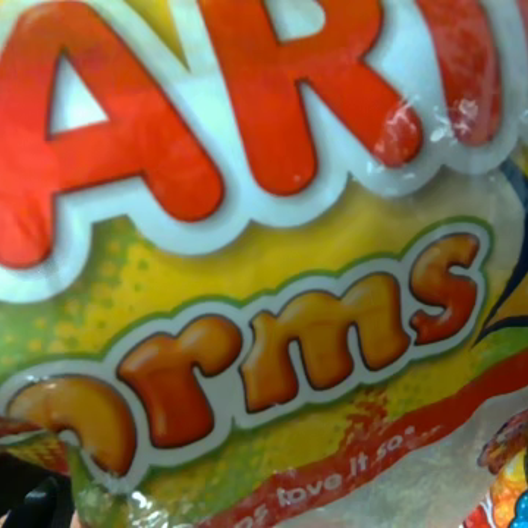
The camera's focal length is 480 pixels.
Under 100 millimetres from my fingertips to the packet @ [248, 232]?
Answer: Yes
